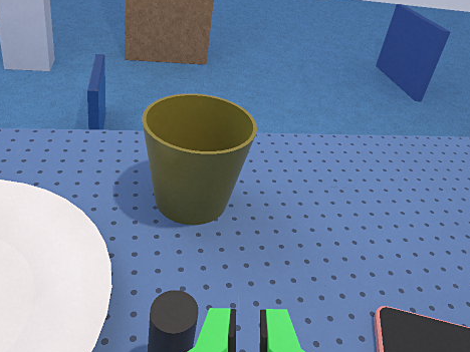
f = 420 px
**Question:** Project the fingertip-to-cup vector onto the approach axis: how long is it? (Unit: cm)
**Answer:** 15.6 cm.

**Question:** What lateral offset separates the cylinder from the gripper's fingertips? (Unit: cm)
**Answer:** 3.9 cm left.

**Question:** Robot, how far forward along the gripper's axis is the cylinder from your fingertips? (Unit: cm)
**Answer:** 5.6 cm.

